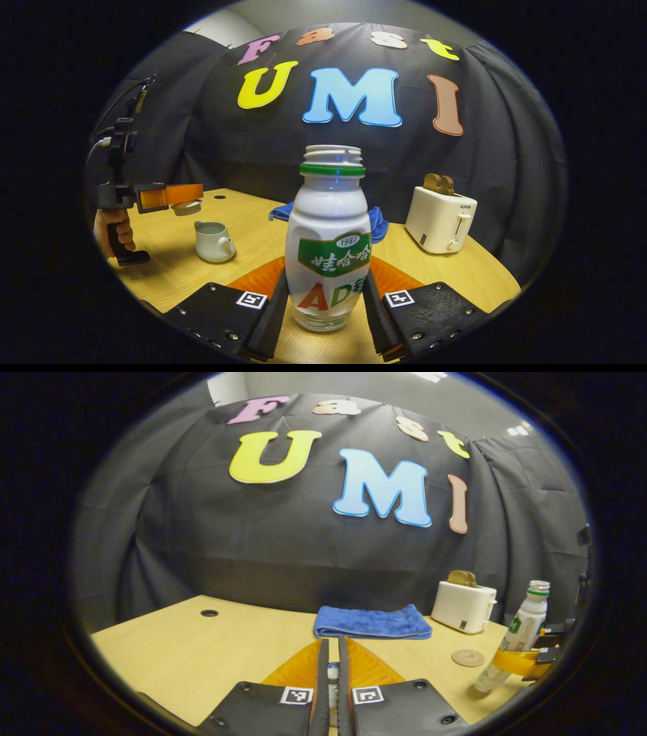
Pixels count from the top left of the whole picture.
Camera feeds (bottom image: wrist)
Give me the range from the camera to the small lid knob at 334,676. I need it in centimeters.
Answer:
6.8 centimeters
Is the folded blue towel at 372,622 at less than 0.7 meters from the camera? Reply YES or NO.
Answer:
YES
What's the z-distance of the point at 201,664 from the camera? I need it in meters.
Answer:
0.196 meters
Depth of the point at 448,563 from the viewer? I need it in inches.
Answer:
23.3 inches
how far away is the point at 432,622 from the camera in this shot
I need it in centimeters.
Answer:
50.5 centimeters
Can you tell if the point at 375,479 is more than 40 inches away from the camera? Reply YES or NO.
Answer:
NO
